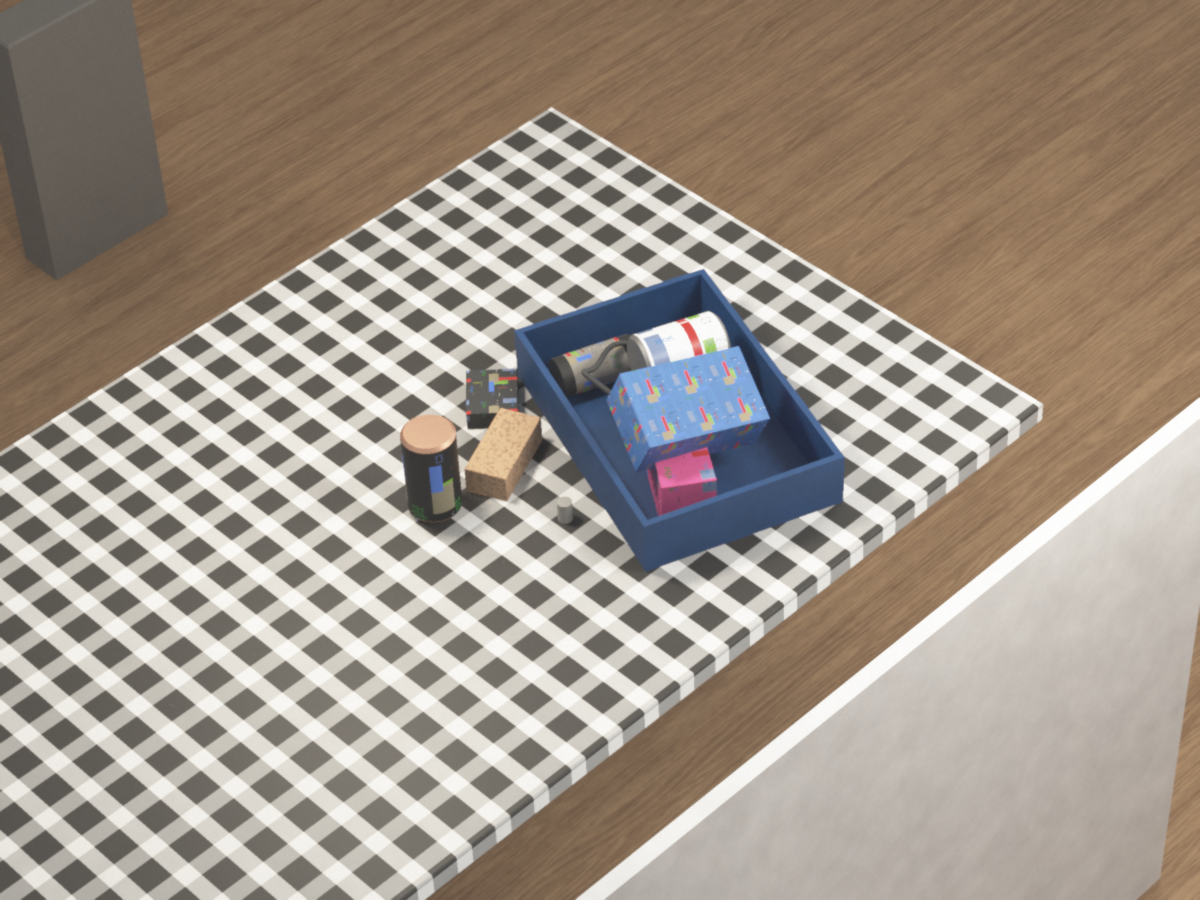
As far as I can tell, the cap @ column 564, row 510 is 3.63 m from the camera.
The distance from the camera to the box @ column 503, row 454 is 3.68 m.
The picture puts the can @ column 431, row 468 at a depth of 3.59 m.
Of the spot at pixel column 89, row 346 and the spot at pixel column 795, row 482, the more distant from the viewpoint is the spot at pixel column 89, row 346.
The real-world distance between the can @ column 431, row 468 and the cap @ column 564, row 510 is approximately 0.17 m.
